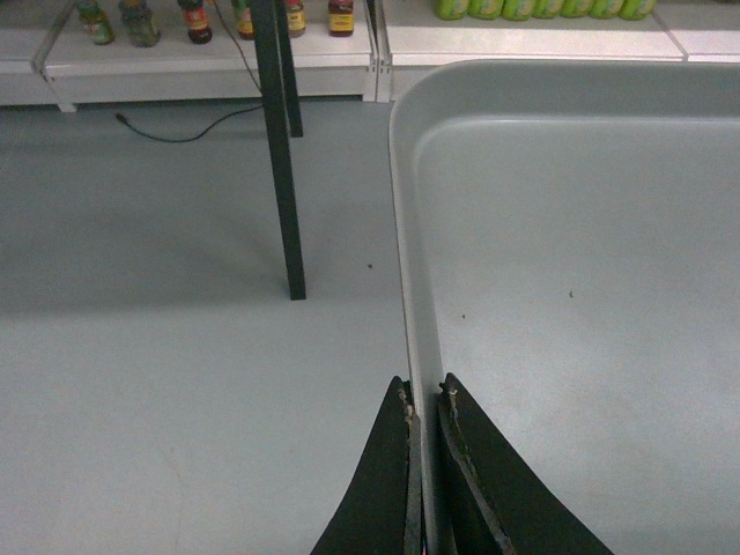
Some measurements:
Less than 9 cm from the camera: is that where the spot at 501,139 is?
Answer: No
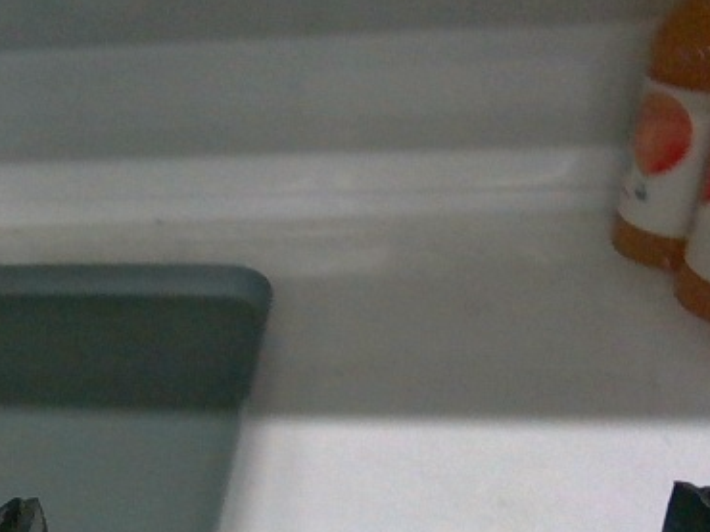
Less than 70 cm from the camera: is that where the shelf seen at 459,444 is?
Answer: Yes
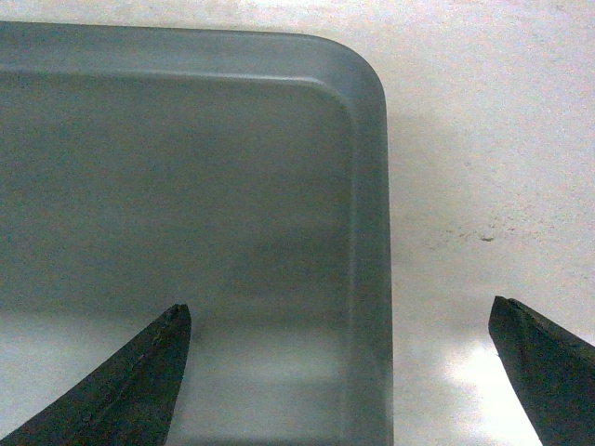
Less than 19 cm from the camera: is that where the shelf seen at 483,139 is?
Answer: Yes
